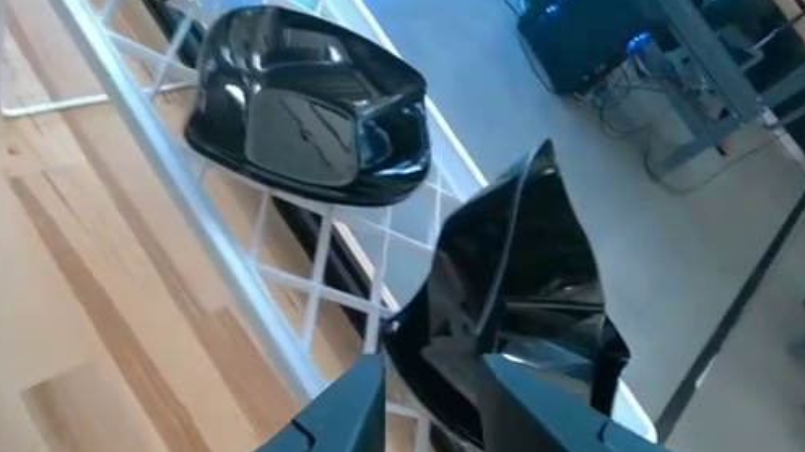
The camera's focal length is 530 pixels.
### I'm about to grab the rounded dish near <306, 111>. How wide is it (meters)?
0.089

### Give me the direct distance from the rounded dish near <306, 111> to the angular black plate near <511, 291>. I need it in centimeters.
9.6

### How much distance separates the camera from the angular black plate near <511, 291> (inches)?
6.5

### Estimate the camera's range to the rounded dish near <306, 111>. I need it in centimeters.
18.6

